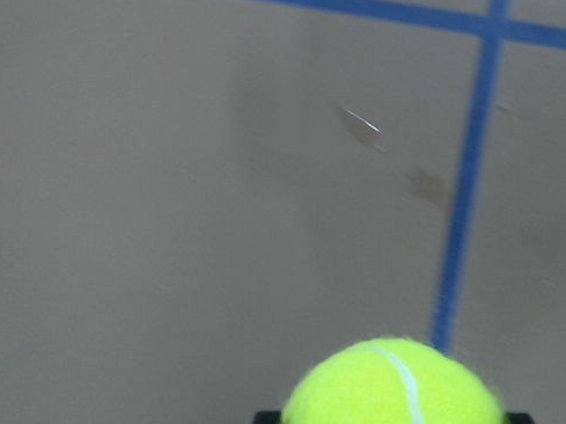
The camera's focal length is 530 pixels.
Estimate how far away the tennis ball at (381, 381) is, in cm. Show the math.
Real span ≈ 5.0 cm
Opposite edges: (302, 381), (479, 381)
Span in the image = 479 - 302 = 177 px
Depth = focal length * real span / span in the image = 530 * 5.0 / 177 = 15.0 cm
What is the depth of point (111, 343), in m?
0.30
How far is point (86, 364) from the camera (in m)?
0.30
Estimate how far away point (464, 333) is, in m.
0.27
